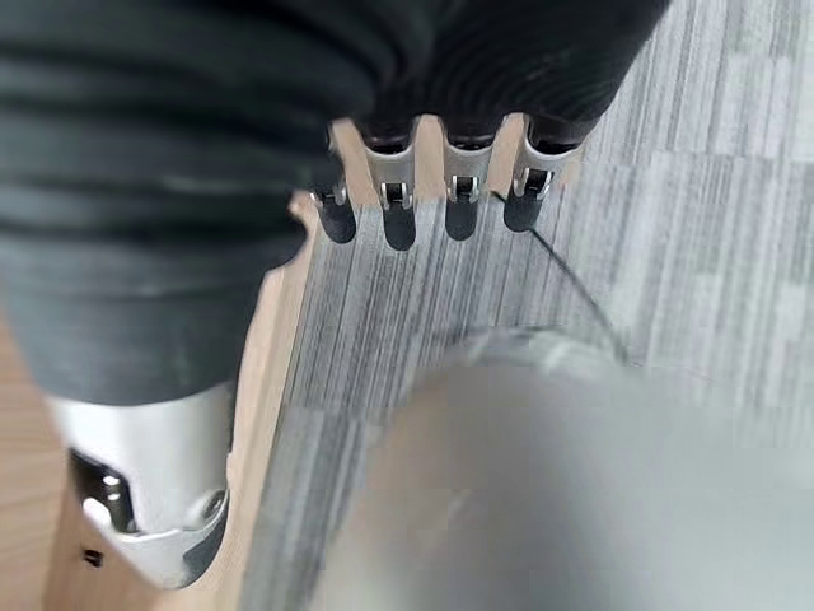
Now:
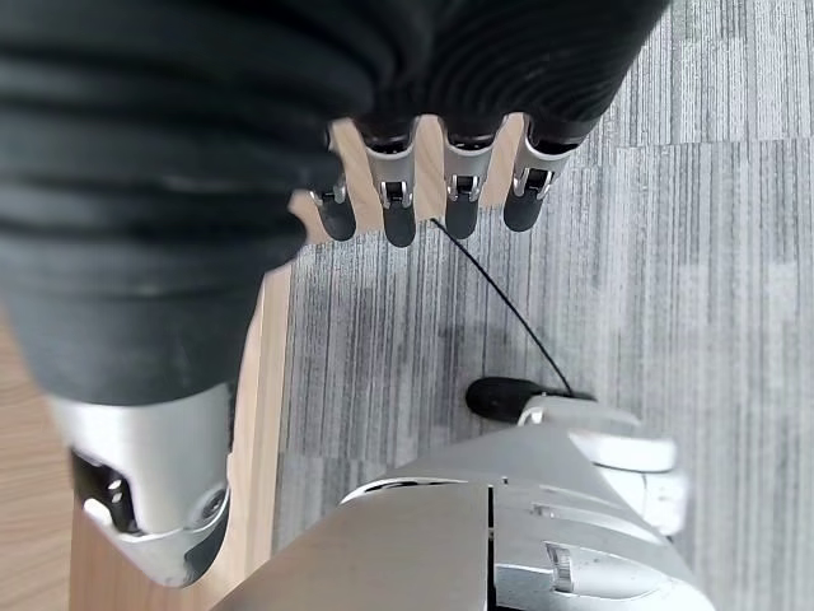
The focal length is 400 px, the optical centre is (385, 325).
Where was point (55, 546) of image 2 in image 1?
[57, 462]
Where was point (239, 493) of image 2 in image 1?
[241, 439]
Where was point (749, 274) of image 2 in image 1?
[762, 290]
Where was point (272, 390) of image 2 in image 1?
[284, 342]
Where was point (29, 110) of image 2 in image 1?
on the gripper
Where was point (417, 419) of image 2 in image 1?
[420, 389]
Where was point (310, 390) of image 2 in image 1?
[320, 348]
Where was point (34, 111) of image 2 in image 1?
on the gripper
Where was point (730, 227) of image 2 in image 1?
[751, 242]
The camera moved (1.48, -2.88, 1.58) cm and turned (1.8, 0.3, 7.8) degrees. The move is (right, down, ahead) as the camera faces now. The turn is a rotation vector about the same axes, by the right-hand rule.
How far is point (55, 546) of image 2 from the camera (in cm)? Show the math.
In image 1: (57, 462)
Lens distortion: small
Without the rotation = (57, 462) rotated by (-1.8, -0.3, -7.8) degrees = (72, 521)
Parallax in y = 521 - 546 = -25 px
Pixels from centre = 521 - 325 = 196 px
Depth = (focal length * move down - pixels from centre * move ahead) / parallax = (400 * (-2.88) - 196 * 1.58) / (-25) = (-1152 - 309.68) / (-25) = -1461.68 / (-25) = 58.5 cm
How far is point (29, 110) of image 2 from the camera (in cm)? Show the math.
In image 1: it moves with the camera, so can't triangulate
Depth by eye: about 4.2 cm
